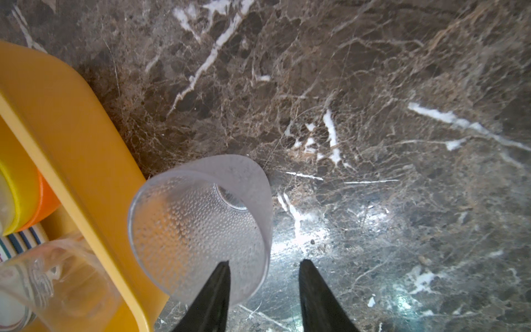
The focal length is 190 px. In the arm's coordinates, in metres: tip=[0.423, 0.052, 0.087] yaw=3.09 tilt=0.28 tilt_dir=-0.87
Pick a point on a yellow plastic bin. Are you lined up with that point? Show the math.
Yellow plastic bin: pixel (52, 112)
Where the gripper would land: (279, 202)
Gap right in the image: about -0.133 m
Gap up in the image: about 0.072 m
Image right, in the arm's axes = (cos(yaw), sin(yaw)) = (cos(3.09), sin(3.09)) = (-0.999, 0.052)
Image up, in the arm's axes = (-sin(yaw), cos(yaw)) = (-0.052, -0.999)
Move = gap right * image right + gap up * image up = -0.133 * (-0.999, 0.052) + 0.072 * (-0.052, -0.999) = (0.129, -0.079) m
Goal = tip + move = (0.423, 0.052) + (0.129, -0.079) = (0.552, -0.027) m
Distance to move = sqrt(0.129^2 + (-0.079)^2) = 0.151 m
Lined up (within 0.02 m)? 0.151 >= 0.02, so no
